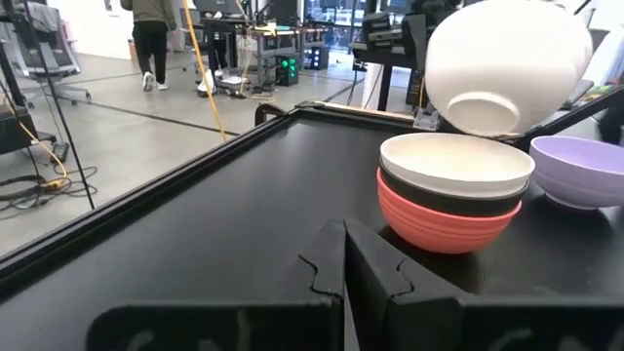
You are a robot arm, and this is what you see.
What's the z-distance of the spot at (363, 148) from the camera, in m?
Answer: The depth is 0.634 m.
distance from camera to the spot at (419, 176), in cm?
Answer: The spot at (419, 176) sits about 29.9 cm away.
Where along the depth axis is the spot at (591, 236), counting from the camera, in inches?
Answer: 16.0 in from the camera.
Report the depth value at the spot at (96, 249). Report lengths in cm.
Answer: 33.3 cm from the camera.
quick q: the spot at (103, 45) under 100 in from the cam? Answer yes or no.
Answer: no
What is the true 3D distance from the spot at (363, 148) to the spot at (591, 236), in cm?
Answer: They're about 37.3 cm apart.
